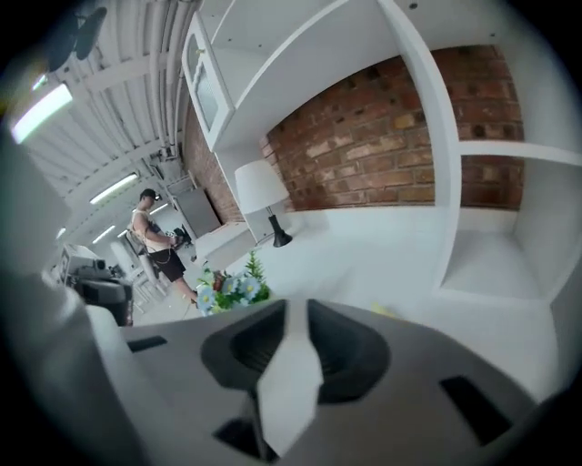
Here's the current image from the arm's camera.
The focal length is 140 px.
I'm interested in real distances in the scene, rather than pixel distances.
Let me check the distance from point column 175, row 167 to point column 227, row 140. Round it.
About 371 centimeters
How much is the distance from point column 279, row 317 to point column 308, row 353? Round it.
About 19 centimeters
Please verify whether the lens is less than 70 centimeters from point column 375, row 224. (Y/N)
Y
